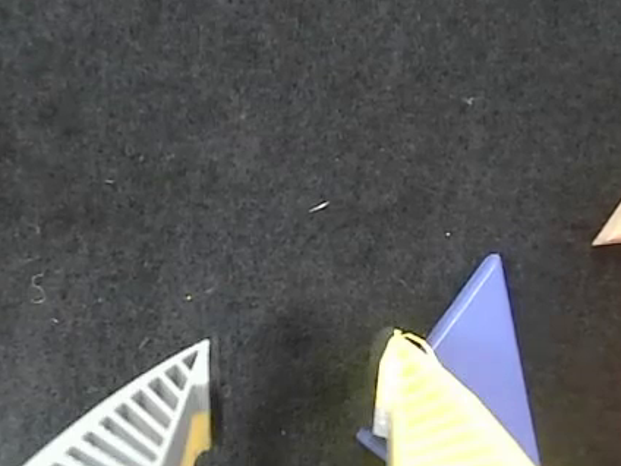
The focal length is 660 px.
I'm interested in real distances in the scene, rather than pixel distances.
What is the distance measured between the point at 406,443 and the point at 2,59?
123 mm

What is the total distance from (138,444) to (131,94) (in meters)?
0.086

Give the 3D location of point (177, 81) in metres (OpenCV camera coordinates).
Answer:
(-0.031, -0.035, 0.153)

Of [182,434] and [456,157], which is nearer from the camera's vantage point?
[182,434]

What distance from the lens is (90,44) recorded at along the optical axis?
154 millimetres

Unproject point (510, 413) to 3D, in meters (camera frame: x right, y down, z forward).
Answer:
(0.041, 0.037, 0.140)

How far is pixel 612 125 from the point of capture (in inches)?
6.16

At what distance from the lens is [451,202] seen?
0.151 metres

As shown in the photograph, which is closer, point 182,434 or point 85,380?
point 182,434

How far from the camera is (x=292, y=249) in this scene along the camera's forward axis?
0.483 ft

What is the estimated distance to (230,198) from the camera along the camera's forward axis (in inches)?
5.85

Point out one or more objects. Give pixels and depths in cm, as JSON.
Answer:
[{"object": "purple triangle", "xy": [485, 342], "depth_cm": 14.2}]

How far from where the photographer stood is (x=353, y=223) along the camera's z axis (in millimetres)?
149

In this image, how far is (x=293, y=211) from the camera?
149 mm

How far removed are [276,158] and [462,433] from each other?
0.243 feet

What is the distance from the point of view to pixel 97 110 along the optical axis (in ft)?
0.494

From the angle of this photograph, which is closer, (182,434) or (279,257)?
(182,434)

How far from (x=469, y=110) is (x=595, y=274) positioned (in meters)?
0.045
